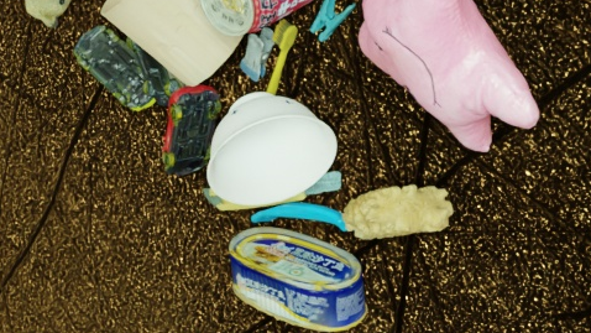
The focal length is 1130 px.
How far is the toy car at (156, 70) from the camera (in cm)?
111.4
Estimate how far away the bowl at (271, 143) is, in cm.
101.4
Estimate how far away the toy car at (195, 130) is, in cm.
111.6
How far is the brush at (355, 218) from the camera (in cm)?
100.9
